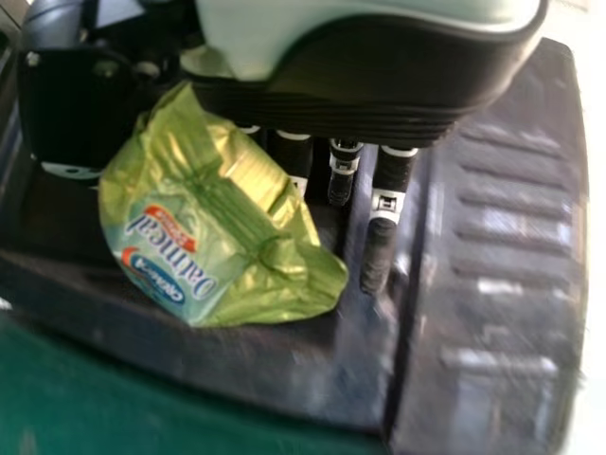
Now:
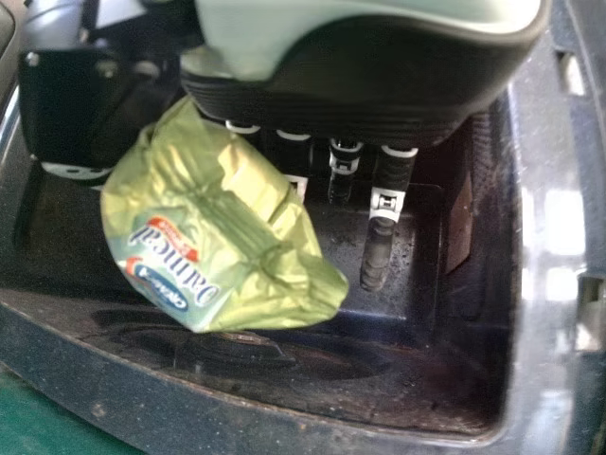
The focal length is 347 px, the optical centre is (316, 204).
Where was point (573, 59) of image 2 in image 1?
hidden
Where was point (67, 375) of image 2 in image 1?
[75, 312]
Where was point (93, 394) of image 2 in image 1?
[94, 323]
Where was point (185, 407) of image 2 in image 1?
[155, 327]
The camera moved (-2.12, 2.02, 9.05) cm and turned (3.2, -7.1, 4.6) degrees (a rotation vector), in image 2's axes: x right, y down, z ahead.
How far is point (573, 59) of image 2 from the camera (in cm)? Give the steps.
Same point in image 1: hidden, so can't triangulate
Depth by eye ≈ 10.6 cm
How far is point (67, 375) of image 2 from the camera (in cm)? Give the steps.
Same point in image 1: (75, 312)
Lens distortion: too large to triangulate
Depth by eye ≈ 11.8 cm
